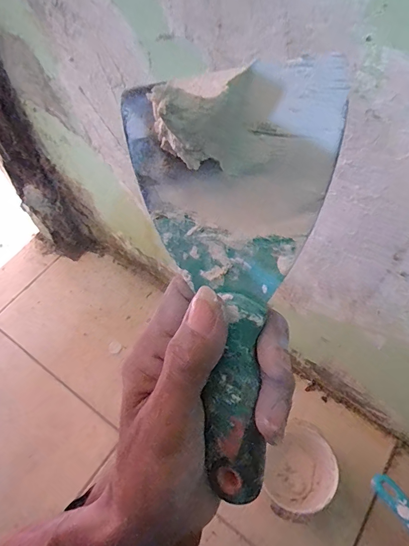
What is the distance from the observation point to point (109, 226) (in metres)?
0.793

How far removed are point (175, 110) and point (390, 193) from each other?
22.1 centimetres

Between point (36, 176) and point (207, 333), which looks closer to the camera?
point (207, 333)

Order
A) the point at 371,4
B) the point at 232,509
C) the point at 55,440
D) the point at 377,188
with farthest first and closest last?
the point at 55,440, the point at 232,509, the point at 377,188, the point at 371,4

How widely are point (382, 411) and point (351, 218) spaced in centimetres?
40.4

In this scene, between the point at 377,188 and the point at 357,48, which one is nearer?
the point at 357,48

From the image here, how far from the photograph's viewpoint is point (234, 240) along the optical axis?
158 millimetres

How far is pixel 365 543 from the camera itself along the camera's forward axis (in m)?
0.561

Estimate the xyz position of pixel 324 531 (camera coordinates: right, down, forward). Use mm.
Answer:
(193, 417, 582)

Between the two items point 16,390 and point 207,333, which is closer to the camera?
point 207,333

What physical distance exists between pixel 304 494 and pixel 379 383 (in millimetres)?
226

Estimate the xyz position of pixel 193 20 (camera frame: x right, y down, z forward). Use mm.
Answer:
(-9, -197, 281)

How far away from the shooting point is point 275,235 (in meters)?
0.151

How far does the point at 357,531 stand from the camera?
1.872ft

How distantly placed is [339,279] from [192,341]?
29.9cm

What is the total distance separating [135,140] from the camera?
16.2 centimetres

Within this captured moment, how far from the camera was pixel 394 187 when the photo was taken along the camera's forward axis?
278 mm

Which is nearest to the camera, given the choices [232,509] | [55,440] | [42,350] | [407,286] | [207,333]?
[207,333]

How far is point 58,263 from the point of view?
866 millimetres

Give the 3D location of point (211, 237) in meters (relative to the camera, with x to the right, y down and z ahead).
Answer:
(0.003, -0.016, 0.161)

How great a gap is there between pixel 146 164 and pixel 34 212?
738mm

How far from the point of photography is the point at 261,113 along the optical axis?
0.461ft

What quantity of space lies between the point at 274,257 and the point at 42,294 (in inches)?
31.40
